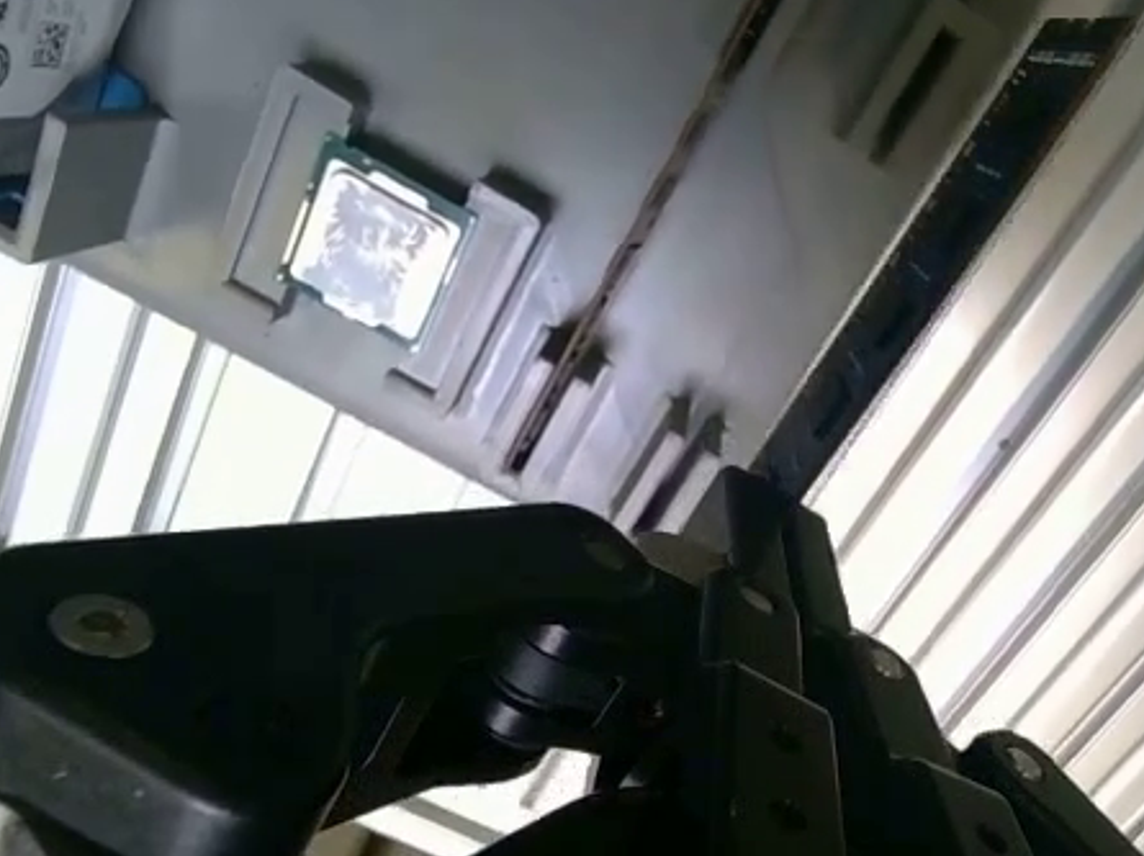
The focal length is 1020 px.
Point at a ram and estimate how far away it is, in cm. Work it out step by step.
Location: (957, 242)
Opposite edges: (780, 483), (1093, 18)
Apparent span = √((1093 - 780)² + (483 - 18)²) = 561 px
True span ≈ 7.8 cm
Distance = focal length × true span / apparent span = 1020 × 7.8 / 561 = 14.2 cm
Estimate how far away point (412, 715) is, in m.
0.095
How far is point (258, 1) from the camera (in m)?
0.220
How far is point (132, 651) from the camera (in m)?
0.071
